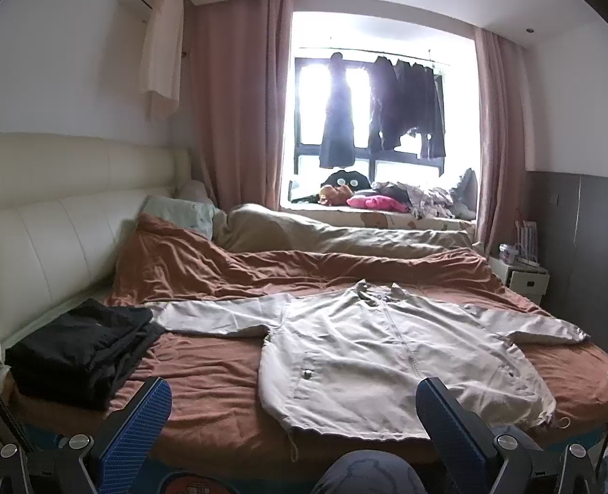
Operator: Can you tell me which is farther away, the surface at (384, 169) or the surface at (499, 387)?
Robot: The surface at (384, 169), I'd say.
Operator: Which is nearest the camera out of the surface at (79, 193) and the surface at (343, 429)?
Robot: the surface at (343, 429)
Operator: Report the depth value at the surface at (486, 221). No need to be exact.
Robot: 182cm, roughly.
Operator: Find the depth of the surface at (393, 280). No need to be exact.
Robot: It's 116cm away.
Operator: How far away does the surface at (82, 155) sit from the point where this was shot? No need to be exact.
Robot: It's about 91cm away.
